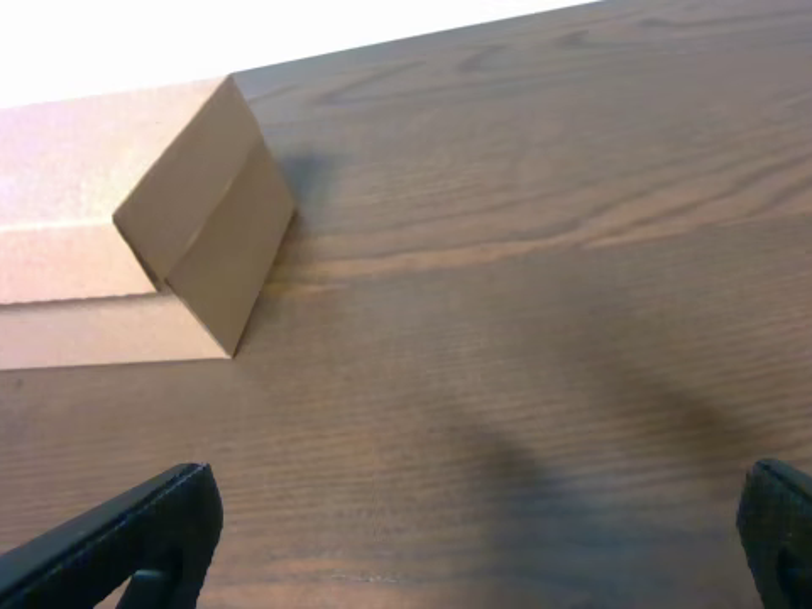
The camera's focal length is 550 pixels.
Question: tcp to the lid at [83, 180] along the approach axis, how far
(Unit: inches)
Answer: The lid at [83, 180] is 7.0 in ahead.

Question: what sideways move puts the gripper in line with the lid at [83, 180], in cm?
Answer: Maybe 18.1 cm left.

